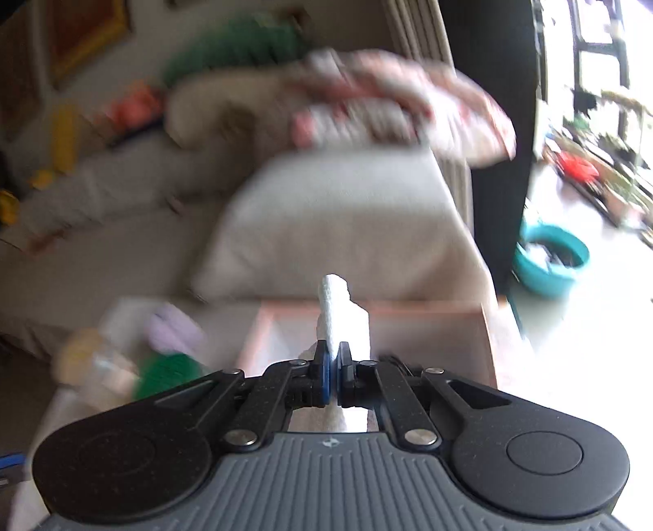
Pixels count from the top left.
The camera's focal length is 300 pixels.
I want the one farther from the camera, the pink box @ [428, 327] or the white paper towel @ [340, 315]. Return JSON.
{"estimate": "pink box"}

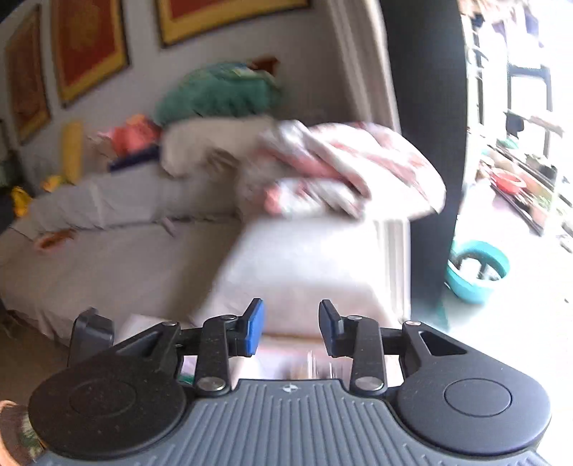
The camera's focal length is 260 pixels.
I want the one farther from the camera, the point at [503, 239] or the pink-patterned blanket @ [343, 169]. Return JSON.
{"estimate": "point at [503, 239]"}

